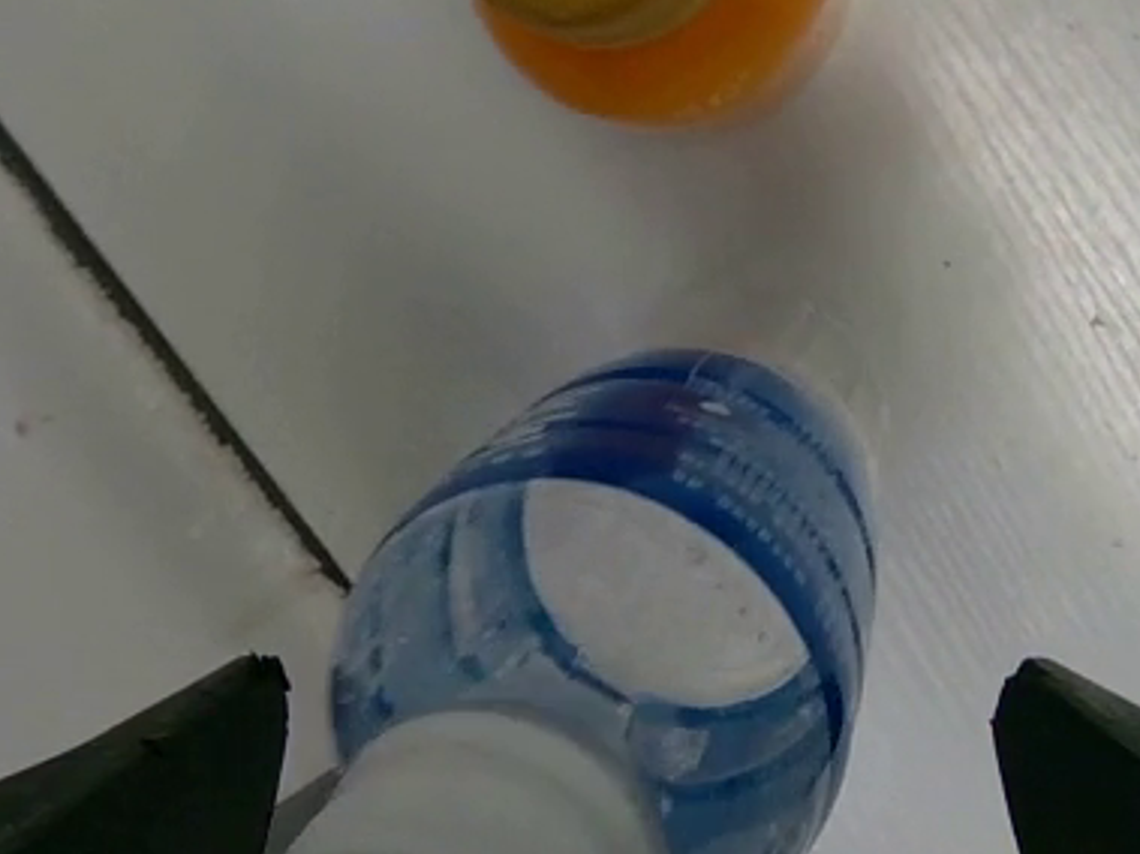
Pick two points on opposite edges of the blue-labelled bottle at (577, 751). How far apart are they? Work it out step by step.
Real size ≈ 5.8 cm
Endpoints: (331, 673), (818, 829)
Apparent size = √((818 − 331)² + (829 − 673)²) = 511 px
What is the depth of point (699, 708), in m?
0.12
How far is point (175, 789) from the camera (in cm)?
11.6
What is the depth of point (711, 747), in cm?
11.9
